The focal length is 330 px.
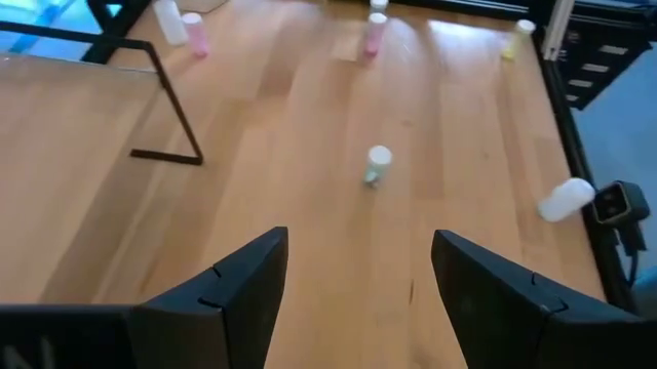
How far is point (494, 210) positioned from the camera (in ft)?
1.43

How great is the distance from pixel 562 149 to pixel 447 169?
0.645 feet

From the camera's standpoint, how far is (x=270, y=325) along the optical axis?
8.8 cm

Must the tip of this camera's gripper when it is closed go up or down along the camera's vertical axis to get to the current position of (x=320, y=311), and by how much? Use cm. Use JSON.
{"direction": "down", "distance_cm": 11.3}

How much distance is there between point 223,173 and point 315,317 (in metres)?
0.21

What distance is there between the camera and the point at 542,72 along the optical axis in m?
0.59

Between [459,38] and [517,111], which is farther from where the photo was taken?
[459,38]

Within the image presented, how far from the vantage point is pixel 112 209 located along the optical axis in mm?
395

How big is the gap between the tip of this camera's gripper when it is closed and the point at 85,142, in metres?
0.27

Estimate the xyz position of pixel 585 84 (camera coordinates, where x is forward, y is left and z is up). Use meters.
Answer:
(0.743, -0.575, 0.234)

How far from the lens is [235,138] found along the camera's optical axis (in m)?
0.46

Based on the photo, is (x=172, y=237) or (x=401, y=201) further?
(x=401, y=201)

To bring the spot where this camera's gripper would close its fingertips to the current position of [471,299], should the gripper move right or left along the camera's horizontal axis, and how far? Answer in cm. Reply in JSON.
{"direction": "right", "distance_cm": 2.4}

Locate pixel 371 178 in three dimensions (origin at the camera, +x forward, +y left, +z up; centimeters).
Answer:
(42.7, -5.1, 1.1)

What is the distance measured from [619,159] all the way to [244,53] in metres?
1.68

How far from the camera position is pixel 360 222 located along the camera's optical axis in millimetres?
412

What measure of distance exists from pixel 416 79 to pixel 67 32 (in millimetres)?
459

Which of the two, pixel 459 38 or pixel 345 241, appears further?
pixel 459 38

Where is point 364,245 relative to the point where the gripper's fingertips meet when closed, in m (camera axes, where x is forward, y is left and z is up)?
(0.288, -0.030, -0.050)

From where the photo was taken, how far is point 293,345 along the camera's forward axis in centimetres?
33.6

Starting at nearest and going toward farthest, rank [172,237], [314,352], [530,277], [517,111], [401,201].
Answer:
[530,277] < [314,352] < [172,237] < [401,201] < [517,111]

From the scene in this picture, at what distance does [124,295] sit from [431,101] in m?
0.49

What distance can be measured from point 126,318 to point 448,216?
0.43 m

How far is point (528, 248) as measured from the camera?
41.2 centimetres

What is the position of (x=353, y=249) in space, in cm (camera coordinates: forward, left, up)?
(39.4, -2.6, -7.3)

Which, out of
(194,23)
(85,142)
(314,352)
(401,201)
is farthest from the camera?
(194,23)

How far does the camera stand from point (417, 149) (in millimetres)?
477
